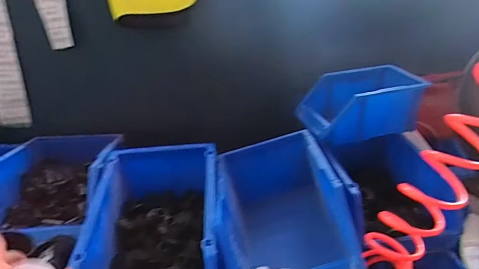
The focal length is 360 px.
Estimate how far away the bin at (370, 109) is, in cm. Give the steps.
Opposite edges: (296, 109), (427, 87)
Physical size ≈ 29.1 cm
Apparent size = sqrt((427 - 296)^2 + (109 - 87)^2) = 133 px
Depth = focal length * physical size / apparent size = 360 * 29.1 / 133 = 78.8 cm
